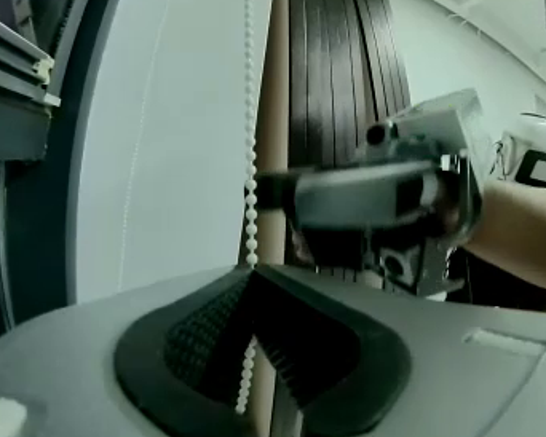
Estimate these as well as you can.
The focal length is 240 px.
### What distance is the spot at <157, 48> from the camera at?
~25.7 centimetres

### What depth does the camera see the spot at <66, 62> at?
~19.3 centimetres

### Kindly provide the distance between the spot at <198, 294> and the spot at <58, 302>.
~36.3 centimetres

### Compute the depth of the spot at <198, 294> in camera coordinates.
~8.8 centimetres

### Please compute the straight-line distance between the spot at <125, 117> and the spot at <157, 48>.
~11.1 centimetres

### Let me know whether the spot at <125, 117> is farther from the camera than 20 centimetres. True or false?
true

